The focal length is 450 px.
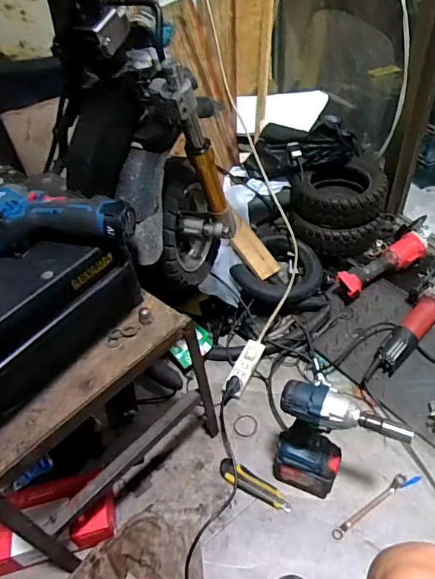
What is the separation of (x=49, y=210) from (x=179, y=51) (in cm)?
86.1

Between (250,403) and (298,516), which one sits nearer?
(298,516)

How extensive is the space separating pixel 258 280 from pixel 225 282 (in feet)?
0.276

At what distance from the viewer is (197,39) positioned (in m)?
1.318

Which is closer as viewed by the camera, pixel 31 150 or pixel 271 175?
pixel 31 150

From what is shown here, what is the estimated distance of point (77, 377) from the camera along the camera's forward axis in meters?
0.635

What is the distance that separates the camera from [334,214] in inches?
45.34

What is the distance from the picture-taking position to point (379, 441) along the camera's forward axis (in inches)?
36.20

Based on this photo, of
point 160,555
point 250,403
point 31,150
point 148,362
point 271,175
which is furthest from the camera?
point 271,175

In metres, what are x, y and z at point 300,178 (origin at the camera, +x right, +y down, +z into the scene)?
(0.227, -0.299, 1.220)

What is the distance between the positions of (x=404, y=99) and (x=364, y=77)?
25.6 centimetres

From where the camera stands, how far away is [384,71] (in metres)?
1.321

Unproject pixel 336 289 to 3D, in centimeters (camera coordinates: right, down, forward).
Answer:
(31.5, 0.0, 116.1)

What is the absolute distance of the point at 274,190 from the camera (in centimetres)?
127.0

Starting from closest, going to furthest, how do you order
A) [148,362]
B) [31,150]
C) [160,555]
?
[148,362], [160,555], [31,150]

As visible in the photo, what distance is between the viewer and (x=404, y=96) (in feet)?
3.686

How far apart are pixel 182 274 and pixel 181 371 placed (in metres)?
0.337

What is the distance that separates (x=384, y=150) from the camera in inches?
49.32

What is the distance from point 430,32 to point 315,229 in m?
0.519

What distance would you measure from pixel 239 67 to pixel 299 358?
0.991m

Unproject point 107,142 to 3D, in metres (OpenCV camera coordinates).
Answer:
(-0.152, -0.207, 0.663)

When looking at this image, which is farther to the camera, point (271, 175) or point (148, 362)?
point (271, 175)

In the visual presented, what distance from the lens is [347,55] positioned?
50.86 inches
